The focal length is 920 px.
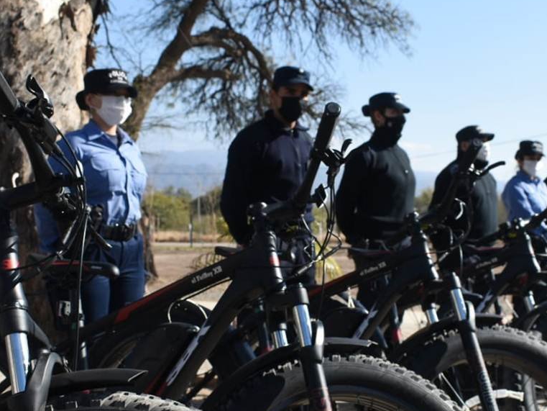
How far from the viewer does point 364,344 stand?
2.78 meters

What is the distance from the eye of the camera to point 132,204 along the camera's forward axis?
4916 mm

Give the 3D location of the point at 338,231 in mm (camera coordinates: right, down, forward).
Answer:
(373, 148, 5246)

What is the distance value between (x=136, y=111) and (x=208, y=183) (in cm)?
2380

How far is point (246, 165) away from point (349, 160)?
89cm

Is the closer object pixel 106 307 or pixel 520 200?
pixel 106 307

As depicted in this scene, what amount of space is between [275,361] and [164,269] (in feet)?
66.9

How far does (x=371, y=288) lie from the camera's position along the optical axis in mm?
4281

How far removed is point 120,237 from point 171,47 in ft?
52.3

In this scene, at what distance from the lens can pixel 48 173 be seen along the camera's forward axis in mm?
2233

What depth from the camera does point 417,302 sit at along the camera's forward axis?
13.4ft

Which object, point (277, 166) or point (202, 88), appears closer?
point (277, 166)

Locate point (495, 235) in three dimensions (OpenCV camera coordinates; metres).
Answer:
(1.14, 0.15, 4.69)

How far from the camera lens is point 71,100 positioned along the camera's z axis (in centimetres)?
763

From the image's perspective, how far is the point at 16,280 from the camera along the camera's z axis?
7.13 feet

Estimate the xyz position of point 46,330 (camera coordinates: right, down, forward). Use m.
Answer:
(-1.73, 0.95, 7.06)

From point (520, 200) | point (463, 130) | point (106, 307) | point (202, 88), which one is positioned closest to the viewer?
point (106, 307)

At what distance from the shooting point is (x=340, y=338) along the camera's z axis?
9.16 feet

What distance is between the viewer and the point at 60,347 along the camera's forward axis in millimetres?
2566

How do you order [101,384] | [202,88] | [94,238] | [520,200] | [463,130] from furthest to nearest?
[202,88] → [520,200] → [463,130] → [94,238] → [101,384]

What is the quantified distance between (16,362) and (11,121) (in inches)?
21.5

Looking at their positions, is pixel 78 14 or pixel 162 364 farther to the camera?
pixel 78 14

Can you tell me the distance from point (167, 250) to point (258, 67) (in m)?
14.8
